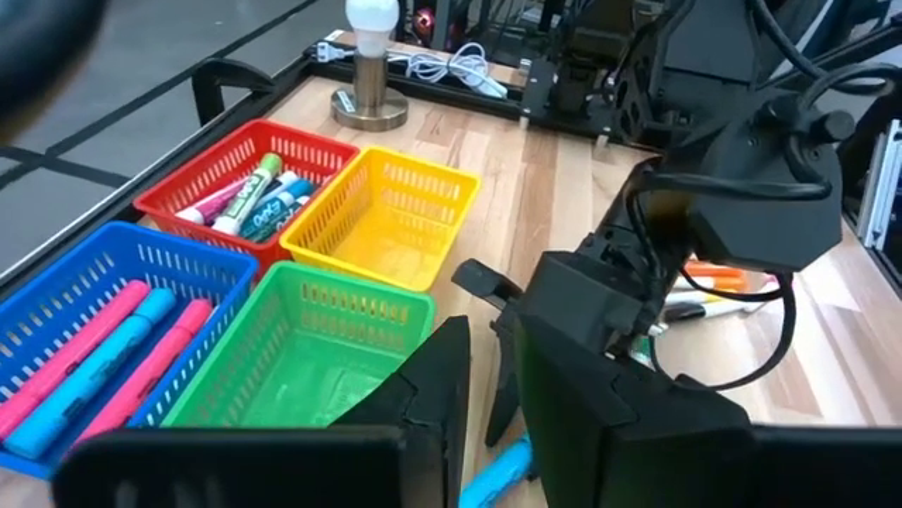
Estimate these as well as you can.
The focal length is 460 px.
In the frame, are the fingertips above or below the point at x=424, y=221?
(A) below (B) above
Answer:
A
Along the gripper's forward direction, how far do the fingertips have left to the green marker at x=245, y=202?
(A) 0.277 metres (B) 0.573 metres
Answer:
A
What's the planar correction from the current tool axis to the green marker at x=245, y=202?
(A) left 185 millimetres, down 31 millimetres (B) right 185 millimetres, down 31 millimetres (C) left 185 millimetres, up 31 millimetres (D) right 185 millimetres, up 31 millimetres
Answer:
A
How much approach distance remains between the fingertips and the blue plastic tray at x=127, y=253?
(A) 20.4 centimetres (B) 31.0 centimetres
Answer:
A
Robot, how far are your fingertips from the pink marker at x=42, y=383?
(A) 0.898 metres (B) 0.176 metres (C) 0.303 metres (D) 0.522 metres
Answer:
C
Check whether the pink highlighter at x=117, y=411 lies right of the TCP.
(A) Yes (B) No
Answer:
B
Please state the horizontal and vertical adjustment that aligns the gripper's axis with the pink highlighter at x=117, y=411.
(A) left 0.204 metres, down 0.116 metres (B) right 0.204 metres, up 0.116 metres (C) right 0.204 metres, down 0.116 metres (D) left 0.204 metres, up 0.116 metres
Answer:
A
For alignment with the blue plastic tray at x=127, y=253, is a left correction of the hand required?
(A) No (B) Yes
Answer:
B
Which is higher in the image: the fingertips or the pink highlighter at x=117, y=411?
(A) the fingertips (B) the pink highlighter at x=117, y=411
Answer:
A
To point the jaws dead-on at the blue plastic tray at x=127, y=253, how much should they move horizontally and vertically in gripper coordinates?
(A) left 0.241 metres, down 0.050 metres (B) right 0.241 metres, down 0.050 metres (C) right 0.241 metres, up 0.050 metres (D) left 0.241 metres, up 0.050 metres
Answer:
A
